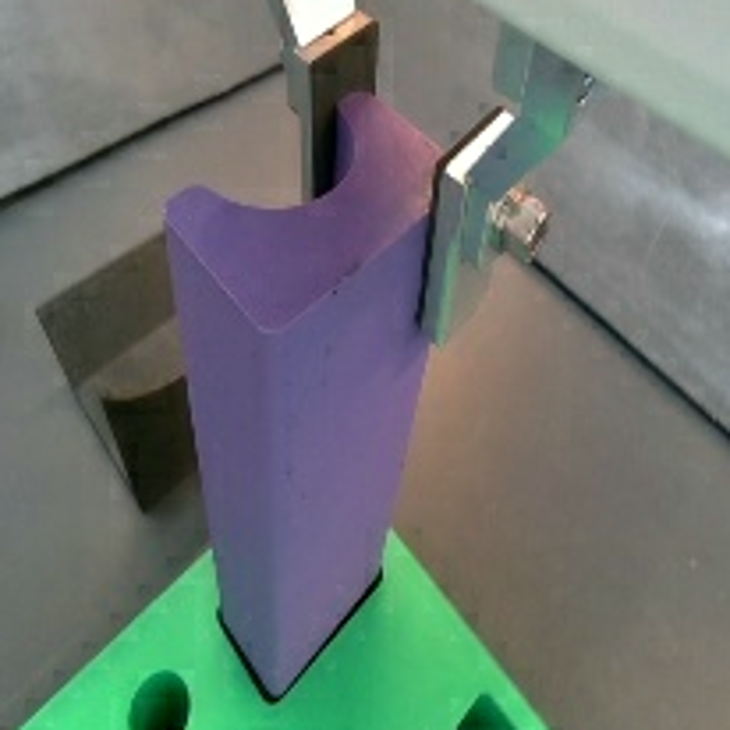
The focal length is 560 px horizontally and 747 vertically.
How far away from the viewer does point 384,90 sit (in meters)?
0.481

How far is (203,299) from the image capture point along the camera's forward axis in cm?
11.4

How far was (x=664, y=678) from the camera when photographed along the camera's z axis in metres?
0.270

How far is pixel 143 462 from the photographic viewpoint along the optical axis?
0.897 ft

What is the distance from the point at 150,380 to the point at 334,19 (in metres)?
0.237

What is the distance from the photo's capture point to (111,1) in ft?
1.398

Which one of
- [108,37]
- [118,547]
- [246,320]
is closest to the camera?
[246,320]

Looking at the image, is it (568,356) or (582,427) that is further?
(568,356)

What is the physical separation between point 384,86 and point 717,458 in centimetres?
33.1

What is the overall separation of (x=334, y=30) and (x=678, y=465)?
0.298 metres

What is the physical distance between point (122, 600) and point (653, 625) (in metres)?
0.266

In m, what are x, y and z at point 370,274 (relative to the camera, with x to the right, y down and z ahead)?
(0.001, -0.014, 0.119)

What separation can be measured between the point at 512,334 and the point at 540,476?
0.082 m

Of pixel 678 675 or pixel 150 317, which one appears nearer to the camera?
pixel 678 675

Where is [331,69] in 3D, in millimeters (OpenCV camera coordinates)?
(-8, -52, 130)

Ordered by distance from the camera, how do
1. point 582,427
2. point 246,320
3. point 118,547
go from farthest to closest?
point 582,427
point 118,547
point 246,320

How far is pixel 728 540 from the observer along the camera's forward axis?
310mm

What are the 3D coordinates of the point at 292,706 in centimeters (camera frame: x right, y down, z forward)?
(-2.7, 9.5, 20.6)

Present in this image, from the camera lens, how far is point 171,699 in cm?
22.1

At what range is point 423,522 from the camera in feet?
0.990

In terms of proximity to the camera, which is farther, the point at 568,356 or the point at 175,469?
the point at 568,356

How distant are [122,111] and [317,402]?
1.310ft

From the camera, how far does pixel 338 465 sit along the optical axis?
0.495ft
